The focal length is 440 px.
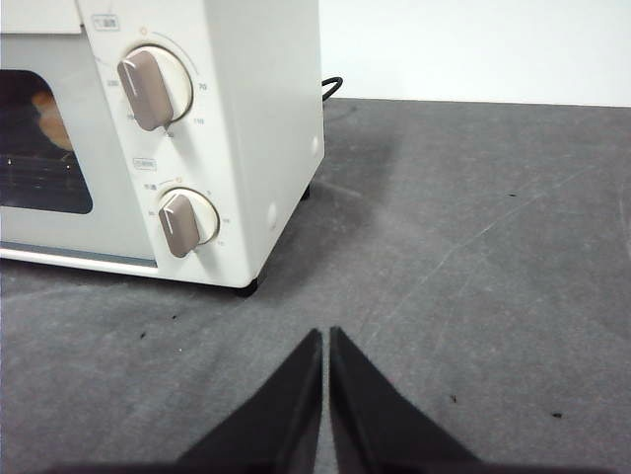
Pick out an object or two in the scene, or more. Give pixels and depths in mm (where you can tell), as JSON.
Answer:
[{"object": "bread", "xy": [48, 113], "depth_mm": 251}, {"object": "black power cord", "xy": [332, 86]}]

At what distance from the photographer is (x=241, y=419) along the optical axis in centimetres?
7.8

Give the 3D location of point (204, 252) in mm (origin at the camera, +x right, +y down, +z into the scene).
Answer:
(-73, 10, 274)

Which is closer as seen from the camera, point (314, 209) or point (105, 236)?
point (105, 236)

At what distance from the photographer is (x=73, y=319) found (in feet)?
1.006

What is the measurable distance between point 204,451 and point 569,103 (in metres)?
0.717

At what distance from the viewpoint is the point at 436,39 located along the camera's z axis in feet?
2.062

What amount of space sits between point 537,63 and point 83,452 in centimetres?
67.3

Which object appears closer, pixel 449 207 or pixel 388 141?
pixel 449 207

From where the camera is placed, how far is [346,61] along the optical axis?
2.198 feet

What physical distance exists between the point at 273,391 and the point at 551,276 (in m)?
0.301

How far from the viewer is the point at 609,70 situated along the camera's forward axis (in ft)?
1.991

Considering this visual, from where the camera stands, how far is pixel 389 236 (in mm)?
381

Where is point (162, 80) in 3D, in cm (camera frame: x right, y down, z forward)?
(-7.7, -7.4, 21.3)

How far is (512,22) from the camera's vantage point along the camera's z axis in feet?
1.965

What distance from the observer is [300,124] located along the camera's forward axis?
1.124 feet

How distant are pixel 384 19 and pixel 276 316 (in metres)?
0.498

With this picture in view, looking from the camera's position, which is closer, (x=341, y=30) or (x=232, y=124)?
(x=232, y=124)
